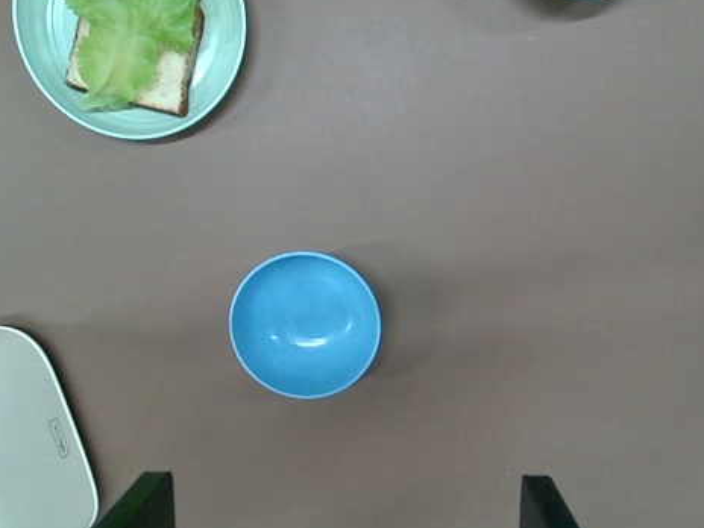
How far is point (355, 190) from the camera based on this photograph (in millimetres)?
556

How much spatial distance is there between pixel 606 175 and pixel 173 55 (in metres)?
0.408

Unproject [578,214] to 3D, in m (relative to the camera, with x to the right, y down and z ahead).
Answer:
(0.217, -0.047, 0.549)

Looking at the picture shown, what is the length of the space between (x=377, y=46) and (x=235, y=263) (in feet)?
0.792

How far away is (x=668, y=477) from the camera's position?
0.588 m

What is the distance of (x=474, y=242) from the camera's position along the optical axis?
55.8cm

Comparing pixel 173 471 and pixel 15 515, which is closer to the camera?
pixel 15 515

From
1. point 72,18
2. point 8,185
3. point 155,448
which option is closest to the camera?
point 72,18

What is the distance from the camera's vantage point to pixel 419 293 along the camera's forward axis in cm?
56.9

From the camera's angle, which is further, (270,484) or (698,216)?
(270,484)

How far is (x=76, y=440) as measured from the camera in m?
0.594

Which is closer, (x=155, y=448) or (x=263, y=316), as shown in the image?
(x=263, y=316)

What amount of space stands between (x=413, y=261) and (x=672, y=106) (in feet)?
0.924

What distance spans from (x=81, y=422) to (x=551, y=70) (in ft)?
1.880

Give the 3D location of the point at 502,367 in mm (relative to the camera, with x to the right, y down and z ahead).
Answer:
(151, 104, 577)

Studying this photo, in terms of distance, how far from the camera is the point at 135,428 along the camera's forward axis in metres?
0.606

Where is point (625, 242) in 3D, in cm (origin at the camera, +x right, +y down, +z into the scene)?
(26.4, -2.1, 55.1)

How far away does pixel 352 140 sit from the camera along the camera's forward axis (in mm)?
548

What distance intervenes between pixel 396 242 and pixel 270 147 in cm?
14.7

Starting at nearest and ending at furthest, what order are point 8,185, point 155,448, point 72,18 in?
point 72,18
point 8,185
point 155,448

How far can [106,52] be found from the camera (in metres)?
0.509

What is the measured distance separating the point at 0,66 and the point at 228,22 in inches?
8.46

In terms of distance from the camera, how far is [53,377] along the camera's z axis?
583mm
